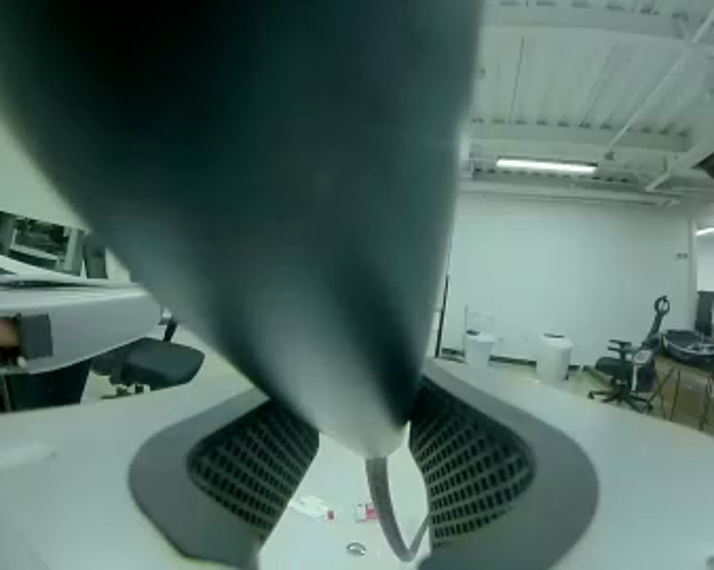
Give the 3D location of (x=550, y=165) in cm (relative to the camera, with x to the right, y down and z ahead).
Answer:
(215.3, -123.7, 300.3)

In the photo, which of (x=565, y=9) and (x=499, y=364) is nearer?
(x=565, y=9)

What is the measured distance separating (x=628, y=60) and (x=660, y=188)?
2.626m

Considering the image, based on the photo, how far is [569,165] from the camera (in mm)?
2919

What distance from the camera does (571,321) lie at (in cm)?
396.6

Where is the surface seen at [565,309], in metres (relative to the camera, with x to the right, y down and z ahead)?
(2.843, 0.443, 3.993)

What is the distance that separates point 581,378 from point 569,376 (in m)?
0.163

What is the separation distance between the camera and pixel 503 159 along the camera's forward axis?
3173mm

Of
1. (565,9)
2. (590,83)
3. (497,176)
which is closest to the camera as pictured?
(565,9)

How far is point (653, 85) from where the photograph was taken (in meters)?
1.696

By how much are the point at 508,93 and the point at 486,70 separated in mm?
410

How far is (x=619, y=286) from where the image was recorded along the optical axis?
3708 mm

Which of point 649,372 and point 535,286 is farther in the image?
point 535,286

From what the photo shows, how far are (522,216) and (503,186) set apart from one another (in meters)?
0.530

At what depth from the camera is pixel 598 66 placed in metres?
1.713

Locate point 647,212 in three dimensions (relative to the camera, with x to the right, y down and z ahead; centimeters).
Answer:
(418.7, -82.4, 352.8)

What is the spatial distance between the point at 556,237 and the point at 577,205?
581 mm

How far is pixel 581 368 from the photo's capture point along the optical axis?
390.3 centimetres

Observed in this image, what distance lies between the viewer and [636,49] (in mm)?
1405

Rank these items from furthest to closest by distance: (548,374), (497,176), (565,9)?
(497,176), (548,374), (565,9)

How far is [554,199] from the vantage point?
13.217 feet

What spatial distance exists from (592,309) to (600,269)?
1.872 ft
